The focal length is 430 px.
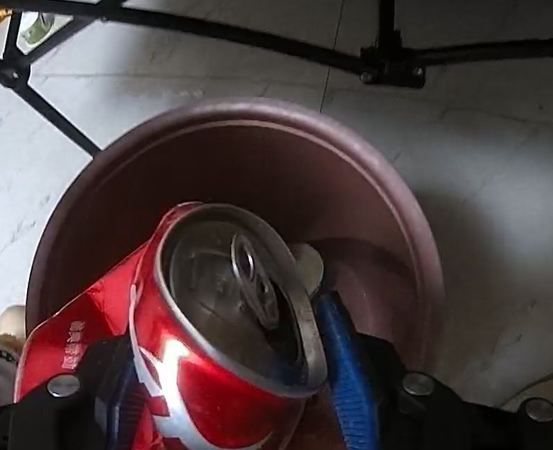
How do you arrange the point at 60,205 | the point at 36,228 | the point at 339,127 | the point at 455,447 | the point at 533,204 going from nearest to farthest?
the point at 455,447 < the point at 339,127 < the point at 60,205 < the point at 533,204 < the point at 36,228

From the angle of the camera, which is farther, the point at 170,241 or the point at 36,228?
the point at 36,228

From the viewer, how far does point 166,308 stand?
0.089 metres

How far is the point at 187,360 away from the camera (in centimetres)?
8.6

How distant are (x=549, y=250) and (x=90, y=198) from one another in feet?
1.845

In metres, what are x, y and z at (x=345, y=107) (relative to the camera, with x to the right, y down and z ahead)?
(0.108, -0.178, 0.632)

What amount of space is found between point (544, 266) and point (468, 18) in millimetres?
435

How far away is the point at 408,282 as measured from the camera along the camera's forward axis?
237mm

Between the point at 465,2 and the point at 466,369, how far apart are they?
0.610m

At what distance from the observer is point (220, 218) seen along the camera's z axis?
0.387 feet

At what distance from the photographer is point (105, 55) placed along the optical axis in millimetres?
778

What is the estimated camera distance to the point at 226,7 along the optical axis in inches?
28.92

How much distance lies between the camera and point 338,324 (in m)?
0.105

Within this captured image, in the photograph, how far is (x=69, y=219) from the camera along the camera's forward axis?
0.272 meters

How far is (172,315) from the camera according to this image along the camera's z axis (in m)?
0.088

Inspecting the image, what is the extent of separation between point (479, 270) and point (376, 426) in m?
0.518

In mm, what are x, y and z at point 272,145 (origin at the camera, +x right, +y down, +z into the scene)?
(-2, -54, 290)

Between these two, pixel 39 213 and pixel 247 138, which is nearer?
pixel 247 138

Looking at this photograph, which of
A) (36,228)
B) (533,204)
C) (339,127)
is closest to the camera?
(339,127)

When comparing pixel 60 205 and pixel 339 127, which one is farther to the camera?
pixel 60 205

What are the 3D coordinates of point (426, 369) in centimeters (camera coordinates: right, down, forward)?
(7.7, 7.3, 19.9)

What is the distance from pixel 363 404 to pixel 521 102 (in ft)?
2.142

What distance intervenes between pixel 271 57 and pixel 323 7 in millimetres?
138
